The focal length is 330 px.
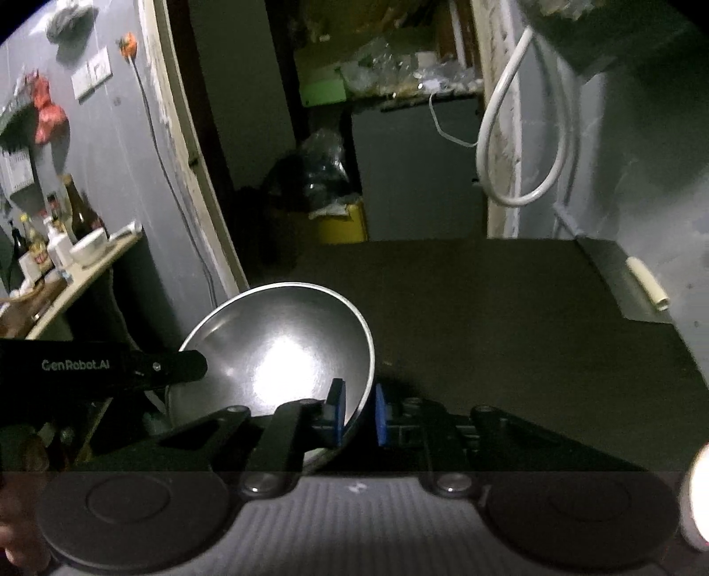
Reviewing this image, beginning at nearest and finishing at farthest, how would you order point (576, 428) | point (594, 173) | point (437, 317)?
point (576, 428), point (437, 317), point (594, 173)

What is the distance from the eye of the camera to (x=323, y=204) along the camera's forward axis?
1576 mm

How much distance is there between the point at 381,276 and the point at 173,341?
0.989 meters

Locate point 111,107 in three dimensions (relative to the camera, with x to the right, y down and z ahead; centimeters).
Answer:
(-64.7, -51.6, 55.2)

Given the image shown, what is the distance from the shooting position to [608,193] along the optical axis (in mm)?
377

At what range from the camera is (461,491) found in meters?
0.051

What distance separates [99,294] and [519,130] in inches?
46.06

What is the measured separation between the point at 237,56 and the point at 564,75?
1.556m

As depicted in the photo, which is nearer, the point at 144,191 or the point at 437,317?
the point at 437,317

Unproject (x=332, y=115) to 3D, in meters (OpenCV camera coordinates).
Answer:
(-0.147, -1.065, 1.620)

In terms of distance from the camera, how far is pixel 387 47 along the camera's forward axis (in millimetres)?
1376

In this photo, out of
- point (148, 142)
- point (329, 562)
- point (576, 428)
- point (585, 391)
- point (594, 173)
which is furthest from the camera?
point (148, 142)

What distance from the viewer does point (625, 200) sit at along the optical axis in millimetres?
333

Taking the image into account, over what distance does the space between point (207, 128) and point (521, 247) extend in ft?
2.587

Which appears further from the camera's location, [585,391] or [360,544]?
[585,391]

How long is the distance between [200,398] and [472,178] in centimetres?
100.7

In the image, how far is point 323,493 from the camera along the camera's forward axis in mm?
51

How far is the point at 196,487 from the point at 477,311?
12.34 inches

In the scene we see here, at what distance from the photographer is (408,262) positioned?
0.410 m

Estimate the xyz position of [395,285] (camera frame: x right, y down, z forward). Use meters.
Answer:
(0.042, -0.024, 0.378)

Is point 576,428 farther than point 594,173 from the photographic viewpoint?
No

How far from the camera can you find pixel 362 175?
39.89 inches

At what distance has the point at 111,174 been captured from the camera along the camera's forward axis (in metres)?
0.675
